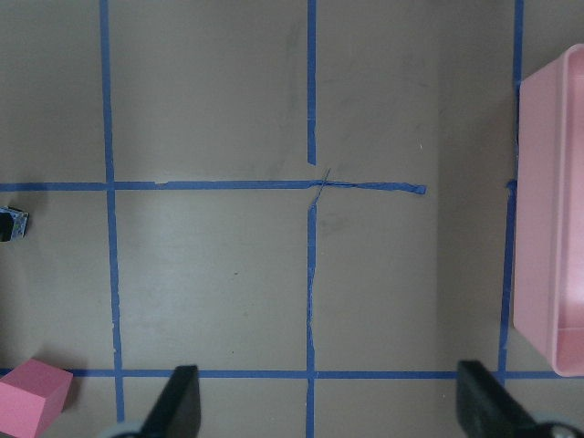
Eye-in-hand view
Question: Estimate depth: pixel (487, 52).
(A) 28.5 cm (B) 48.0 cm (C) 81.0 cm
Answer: B

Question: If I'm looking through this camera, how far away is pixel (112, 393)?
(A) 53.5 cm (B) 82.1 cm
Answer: A

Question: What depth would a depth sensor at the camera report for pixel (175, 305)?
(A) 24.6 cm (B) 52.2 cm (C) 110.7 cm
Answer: B

